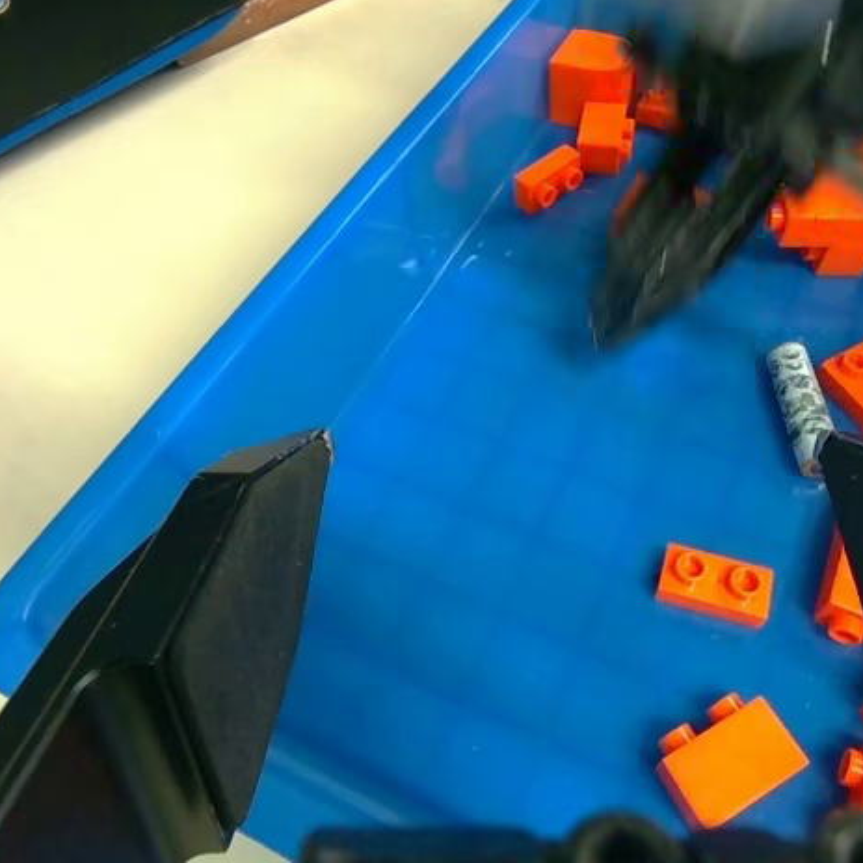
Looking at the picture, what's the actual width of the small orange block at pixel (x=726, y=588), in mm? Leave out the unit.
16
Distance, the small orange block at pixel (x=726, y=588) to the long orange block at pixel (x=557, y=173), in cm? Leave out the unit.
17.0
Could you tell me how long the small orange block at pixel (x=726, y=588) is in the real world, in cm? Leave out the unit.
2.9
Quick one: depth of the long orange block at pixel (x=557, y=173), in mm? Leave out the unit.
283
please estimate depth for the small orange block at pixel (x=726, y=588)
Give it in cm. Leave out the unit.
19.5
